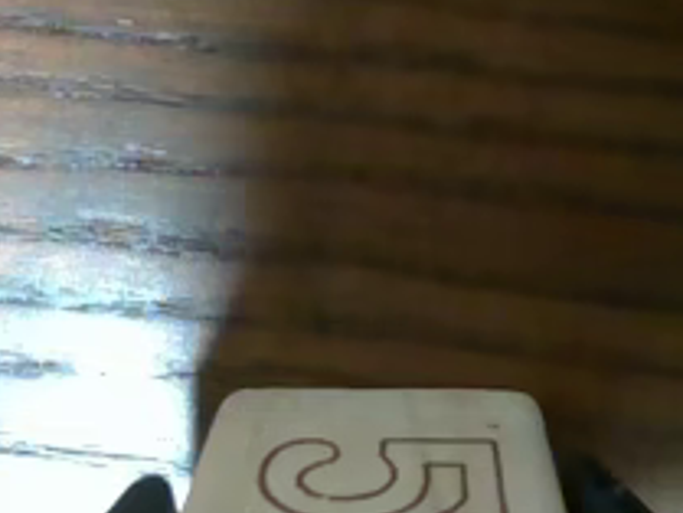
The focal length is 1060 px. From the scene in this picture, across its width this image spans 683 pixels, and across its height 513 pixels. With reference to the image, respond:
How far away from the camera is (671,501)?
4.07 inches

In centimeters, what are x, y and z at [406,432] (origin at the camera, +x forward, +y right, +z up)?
(9.5, 0.6, -1.5)

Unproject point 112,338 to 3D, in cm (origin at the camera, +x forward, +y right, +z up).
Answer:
(10.2, -2.2, -0.8)

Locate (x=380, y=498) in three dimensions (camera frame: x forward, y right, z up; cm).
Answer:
(8.6, 0.3, -1.9)

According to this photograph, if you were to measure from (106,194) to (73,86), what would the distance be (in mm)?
10

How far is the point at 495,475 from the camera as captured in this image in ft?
0.289

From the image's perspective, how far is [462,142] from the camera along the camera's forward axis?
0.307ft

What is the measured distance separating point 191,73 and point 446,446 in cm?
3.9

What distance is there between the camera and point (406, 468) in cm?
9.0

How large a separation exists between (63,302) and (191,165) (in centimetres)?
1.9

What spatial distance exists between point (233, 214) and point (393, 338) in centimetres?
1.9

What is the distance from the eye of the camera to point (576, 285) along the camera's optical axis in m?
0.097

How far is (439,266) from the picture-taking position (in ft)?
0.320

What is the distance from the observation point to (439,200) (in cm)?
9.6

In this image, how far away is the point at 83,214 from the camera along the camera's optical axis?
0.323 ft

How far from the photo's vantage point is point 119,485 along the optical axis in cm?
10.7

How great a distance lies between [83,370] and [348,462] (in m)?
0.029
